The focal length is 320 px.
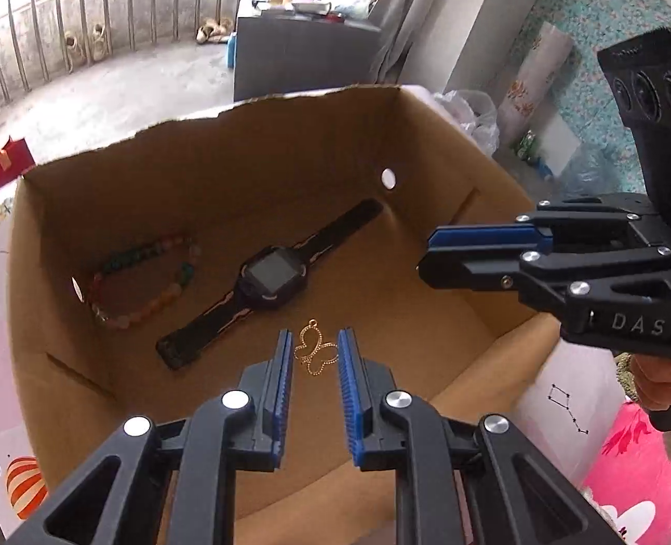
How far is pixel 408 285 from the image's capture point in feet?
0.862

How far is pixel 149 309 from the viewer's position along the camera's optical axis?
0.633 ft

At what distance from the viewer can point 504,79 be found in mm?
1346

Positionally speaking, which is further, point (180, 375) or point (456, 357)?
point (456, 357)

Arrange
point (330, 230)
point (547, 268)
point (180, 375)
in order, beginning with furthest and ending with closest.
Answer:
point (330, 230), point (180, 375), point (547, 268)

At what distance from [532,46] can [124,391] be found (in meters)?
1.928

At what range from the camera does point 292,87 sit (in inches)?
44.90

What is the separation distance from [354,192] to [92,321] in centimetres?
25.6

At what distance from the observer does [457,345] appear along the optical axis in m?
0.244

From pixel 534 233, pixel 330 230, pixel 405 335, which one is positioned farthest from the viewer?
pixel 330 230

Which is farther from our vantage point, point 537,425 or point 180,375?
point 537,425

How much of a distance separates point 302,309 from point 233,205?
0.099 m

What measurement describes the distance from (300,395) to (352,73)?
4.323 feet

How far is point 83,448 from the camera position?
85mm

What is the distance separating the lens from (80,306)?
0.161 m

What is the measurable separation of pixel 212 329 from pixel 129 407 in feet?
0.261

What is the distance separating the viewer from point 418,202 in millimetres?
276

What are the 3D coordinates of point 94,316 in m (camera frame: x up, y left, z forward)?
(-0.033, 0.169, 0.177)

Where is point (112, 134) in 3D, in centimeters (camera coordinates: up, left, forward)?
(53.3, 84.7, 92.1)

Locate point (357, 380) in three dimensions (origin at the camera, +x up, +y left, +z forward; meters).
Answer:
(-0.030, -0.006, 0.085)

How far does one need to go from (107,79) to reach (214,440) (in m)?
1.863

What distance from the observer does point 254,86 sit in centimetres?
109.5
